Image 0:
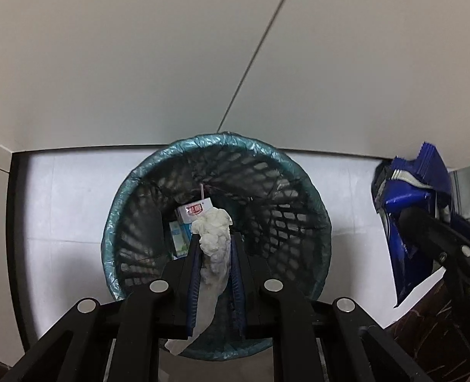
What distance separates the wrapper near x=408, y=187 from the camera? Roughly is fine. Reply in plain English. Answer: Along the camera's viewing axis, the wrapper near x=408, y=187 is 102 mm out.
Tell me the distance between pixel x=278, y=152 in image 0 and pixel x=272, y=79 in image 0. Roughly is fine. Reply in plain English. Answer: The real-world distance between pixel x=278, y=152 in image 0 and pixel x=272, y=79 in image 0 is approximately 92 mm.
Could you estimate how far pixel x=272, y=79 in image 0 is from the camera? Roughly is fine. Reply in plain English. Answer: Pixel x=272, y=79 in image 0 lies at roughly 234 mm from the camera.
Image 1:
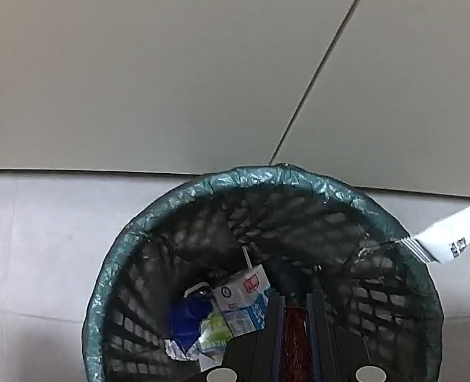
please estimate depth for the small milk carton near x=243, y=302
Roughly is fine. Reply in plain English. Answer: Seen from the camera, the small milk carton near x=243, y=302 lies at a depth of 425 mm.
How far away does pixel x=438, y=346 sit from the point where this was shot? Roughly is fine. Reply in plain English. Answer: The range from the camera to pixel x=438, y=346 is 258 mm.
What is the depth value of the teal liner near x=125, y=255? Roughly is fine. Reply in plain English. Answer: Relative to the camera, the teal liner near x=125, y=255 sits at a depth of 265 mm.
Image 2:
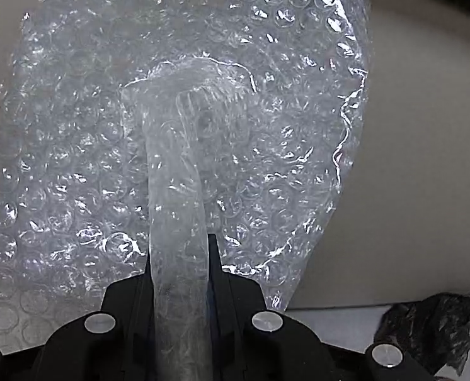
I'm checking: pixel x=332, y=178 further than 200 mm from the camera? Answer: no
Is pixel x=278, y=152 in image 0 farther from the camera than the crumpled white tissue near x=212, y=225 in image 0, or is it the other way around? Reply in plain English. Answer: Checking pixel x=278, y=152 in image 0 against the crumpled white tissue near x=212, y=225 in image 0, the farther from the camera turns out to be pixel x=278, y=152 in image 0.
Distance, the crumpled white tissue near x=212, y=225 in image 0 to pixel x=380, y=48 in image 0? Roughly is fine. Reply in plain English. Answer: Taking depth into account, the crumpled white tissue near x=212, y=225 in image 0 and pixel x=380, y=48 in image 0 are 222 mm apart.
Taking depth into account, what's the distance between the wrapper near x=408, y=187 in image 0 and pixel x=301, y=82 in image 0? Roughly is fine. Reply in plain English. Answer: Between the wrapper near x=408, y=187 in image 0 and pixel x=301, y=82 in image 0, the distance is 182 mm.
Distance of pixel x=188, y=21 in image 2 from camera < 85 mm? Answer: no
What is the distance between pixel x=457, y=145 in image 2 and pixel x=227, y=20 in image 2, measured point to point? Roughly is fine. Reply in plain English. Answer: Measured in 3D, the distance from pixel x=457, y=145 in image 2 to pixel x=227, y=20 in image 2 is 328 mm.
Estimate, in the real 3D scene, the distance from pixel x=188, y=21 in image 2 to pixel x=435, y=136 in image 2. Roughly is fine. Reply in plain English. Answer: The actual distance between pixel x=188, y=21 in image 2 and pixel x=435, y=136 in image 2 is close to 308 mm.
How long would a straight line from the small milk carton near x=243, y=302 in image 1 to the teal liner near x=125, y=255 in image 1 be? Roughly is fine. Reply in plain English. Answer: Straight-line distance, the small milk carton near x=243, y=302 in image 1 to the teal liner near x=125, y=255 in image 1: 201 mm.
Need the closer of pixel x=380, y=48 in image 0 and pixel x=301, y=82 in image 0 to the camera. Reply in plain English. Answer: Of pixel x=301, y=82 in image 0 and pixel x=380, y=48 in image 0, the one nearer the lens is pixel x=380, y=48 in image 0.
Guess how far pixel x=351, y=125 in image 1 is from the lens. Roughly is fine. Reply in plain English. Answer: The camera is separated from pixel x=351, y=125 in image 1 by 301 mm.
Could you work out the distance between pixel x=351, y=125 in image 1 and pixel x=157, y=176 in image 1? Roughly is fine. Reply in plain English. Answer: The segment joining pixel x=351, y=125 in image 1 and pixel x=157, y=176 in image 1 has a length of 320 mm.
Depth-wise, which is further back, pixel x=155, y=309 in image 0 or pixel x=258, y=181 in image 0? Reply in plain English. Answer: Seen from the camera, of pixel x=155, y=309 in image 0 and pixel x=258, y=181 in image 0 the further one is pixel x=258, y=181 in image 0.
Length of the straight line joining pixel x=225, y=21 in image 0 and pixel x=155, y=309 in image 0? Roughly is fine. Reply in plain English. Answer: The segment joining pixel x=225, y=21 in image 0 and pixel x=155, y=309 in image 0 has a length of 190 mm.
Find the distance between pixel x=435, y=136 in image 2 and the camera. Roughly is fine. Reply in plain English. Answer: Pixel x=435, y=136 in image 2 has a depth from the camera of 355 mm.
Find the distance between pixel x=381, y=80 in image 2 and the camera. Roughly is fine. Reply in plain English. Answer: The depth of pixel x=381, y=80 in image 2 is 294 mm.
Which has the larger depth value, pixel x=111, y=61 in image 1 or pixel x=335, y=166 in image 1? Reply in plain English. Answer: Checking pixel x=111, y=61 in image 1 against pixel x=335, y=166 in image 1, the farther from the camera turns out to be pixel x=335, y=166 in image 1.
